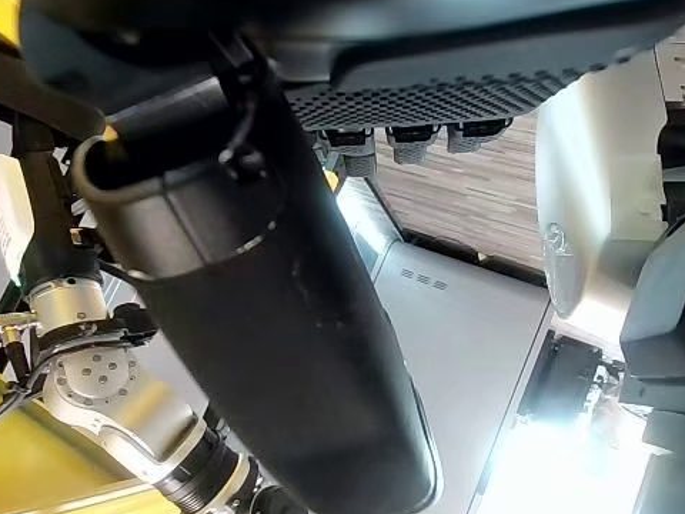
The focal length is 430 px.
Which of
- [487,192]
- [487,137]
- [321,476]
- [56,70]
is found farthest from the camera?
[487,192]

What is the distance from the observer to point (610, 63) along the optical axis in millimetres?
56

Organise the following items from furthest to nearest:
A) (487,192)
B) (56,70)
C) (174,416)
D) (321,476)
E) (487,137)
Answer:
(487,192) → (174,416) → (487,137) → (321,476) → (56,70)

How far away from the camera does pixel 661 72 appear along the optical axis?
0.723 ft

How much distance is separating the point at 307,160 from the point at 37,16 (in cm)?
3.6

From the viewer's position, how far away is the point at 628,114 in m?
0.216

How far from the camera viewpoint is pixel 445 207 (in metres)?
1.472

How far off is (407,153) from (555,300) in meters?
0.144

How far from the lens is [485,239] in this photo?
154.1cm

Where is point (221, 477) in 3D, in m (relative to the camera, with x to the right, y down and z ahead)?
(-0.095, 0.175, 0.345)

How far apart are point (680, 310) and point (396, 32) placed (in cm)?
12.8

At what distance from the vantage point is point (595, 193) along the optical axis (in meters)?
0.215

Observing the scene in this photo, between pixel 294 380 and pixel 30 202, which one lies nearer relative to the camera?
pixel 294 380

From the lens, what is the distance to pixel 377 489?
0.285 feet

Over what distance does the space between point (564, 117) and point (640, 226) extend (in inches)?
2.97

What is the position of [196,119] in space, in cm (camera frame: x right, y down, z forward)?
(-1.8, -1.8, 5.8)

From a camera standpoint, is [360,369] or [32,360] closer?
[360,369]

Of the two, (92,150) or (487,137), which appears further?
(487,137)

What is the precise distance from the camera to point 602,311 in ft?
0.681

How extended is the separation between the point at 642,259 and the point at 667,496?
11.2 centimetres

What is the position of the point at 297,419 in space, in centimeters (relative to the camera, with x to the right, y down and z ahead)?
(-0.8, 3.0, 8.0)

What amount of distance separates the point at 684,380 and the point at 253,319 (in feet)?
0.443

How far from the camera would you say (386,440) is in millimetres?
84
